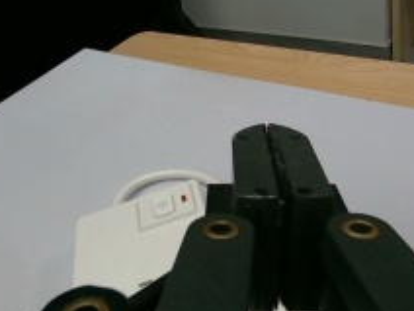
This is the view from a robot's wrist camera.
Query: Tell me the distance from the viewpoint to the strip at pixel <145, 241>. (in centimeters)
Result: 25.8 centimeters
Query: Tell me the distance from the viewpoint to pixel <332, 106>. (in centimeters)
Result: 35.1 centimeters
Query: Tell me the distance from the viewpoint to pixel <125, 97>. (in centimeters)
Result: 45.4 centimeters
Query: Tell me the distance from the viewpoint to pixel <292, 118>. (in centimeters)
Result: 35.3 centimeters
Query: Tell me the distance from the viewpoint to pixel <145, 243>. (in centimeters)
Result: 25.7 centimeters
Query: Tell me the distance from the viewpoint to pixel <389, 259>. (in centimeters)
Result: 6.3 centimeters
